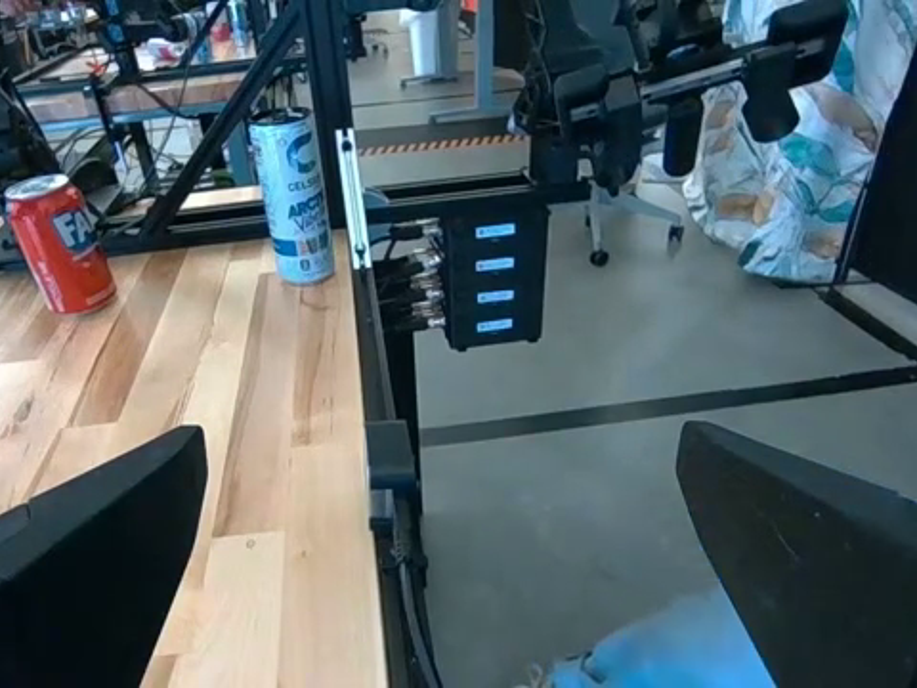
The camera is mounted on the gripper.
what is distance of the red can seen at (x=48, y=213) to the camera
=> 54.6 cm
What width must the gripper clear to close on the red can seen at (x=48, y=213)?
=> 6.4 cm
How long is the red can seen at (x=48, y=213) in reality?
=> 12.7 cm
